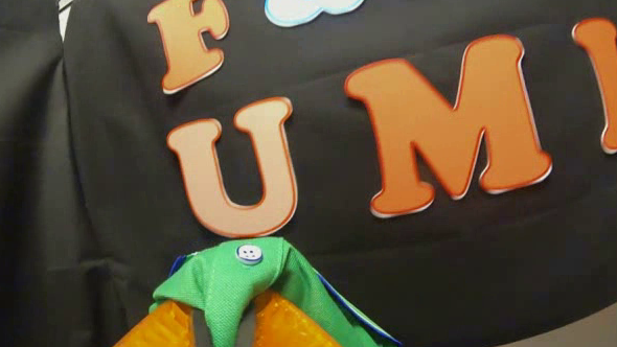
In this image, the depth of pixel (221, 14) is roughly 0.765 meters.
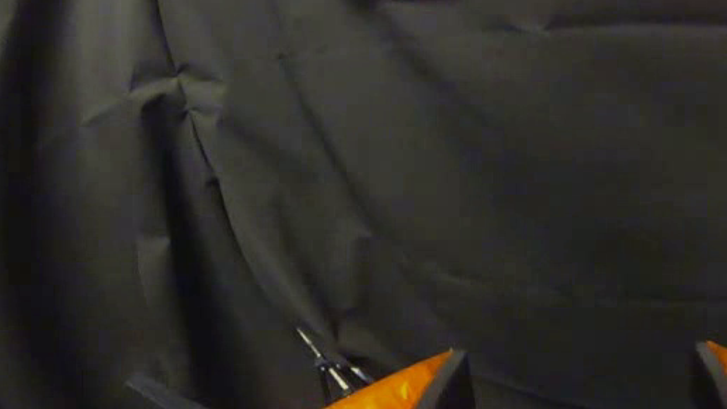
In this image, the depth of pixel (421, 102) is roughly 0.547 meters.
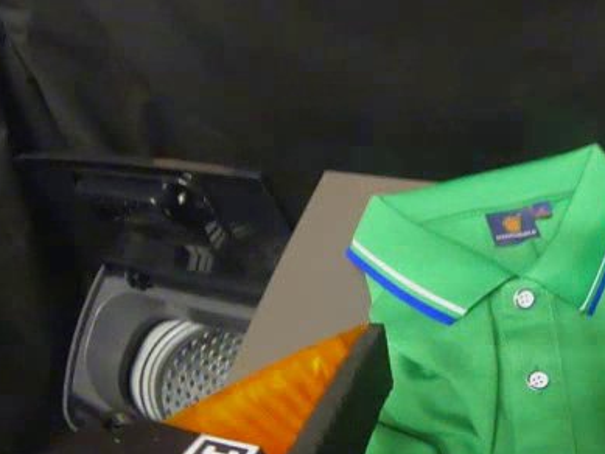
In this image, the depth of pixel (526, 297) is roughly 0.227 meters.
